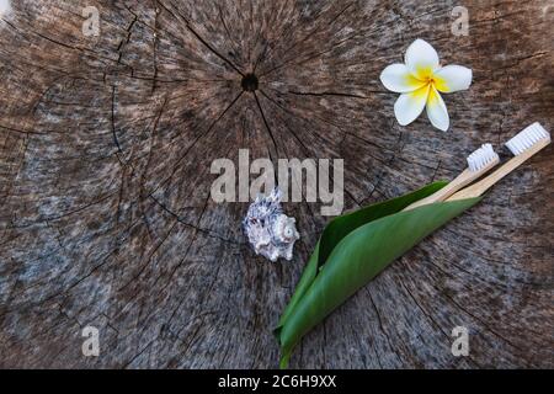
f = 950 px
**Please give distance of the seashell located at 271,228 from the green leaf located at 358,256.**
6 centimetres.

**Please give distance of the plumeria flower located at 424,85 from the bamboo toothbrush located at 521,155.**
8 centimetres.

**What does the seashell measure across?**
3 centimetres.

